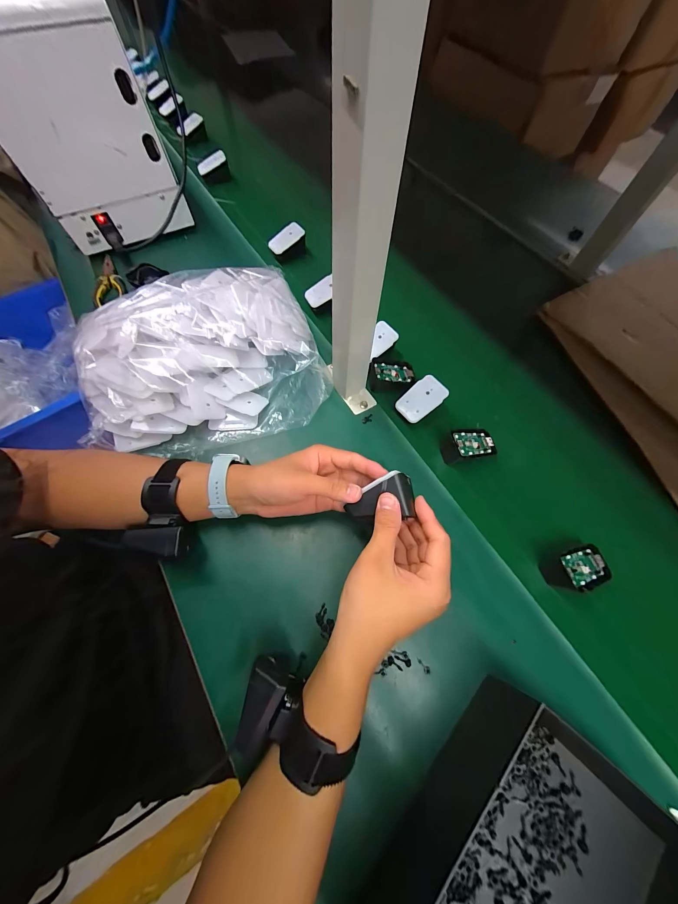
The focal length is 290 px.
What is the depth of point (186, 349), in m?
0.387
